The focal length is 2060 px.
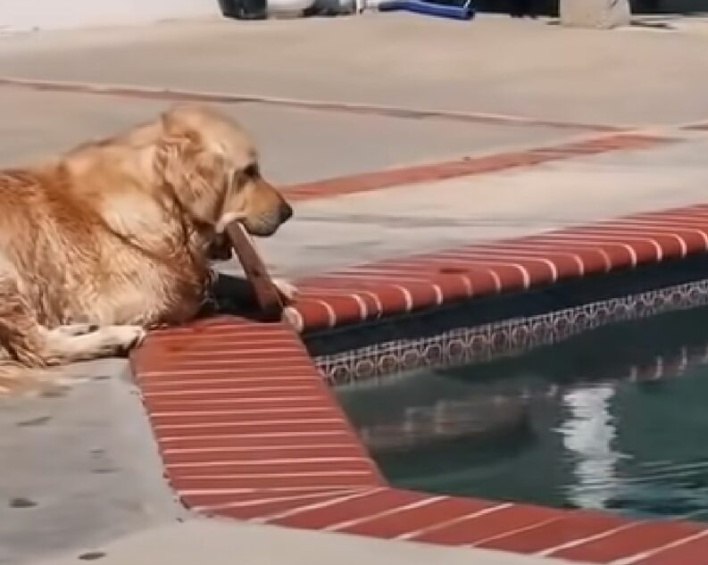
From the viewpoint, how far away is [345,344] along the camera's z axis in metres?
6.13

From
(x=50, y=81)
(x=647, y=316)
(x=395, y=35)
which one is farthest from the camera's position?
(x=395, y=35)

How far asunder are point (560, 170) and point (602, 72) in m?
4.98

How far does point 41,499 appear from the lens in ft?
14.2

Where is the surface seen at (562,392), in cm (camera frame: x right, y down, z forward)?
(61, 32, 604)

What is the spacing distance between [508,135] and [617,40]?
594 cm

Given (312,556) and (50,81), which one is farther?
(50,81)

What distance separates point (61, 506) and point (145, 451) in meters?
0.42

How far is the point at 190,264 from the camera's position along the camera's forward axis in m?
5.81

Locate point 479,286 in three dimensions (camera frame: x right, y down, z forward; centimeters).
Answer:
(39, 1, 637)

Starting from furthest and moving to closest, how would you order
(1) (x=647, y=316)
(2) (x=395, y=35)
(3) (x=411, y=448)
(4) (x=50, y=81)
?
(2) (x=395, y=35)
(4) (x=50, y=81)
(1) (x=647, y=316)
(3) (x=411, y=448)

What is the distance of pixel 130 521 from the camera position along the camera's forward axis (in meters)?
4.15

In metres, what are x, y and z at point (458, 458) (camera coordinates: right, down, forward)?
(0.27, 0.46, 5.33)

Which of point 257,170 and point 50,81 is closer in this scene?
point 257,170

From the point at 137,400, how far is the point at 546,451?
109cm

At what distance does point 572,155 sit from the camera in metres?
9.72

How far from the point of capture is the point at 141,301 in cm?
573

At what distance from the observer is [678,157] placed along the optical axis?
9669mm

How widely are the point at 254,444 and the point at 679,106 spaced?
7629 mm

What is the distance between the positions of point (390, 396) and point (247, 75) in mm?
8279

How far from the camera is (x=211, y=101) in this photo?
40.4 ft

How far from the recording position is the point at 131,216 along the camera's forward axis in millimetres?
5659

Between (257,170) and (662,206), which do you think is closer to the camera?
(257,170)
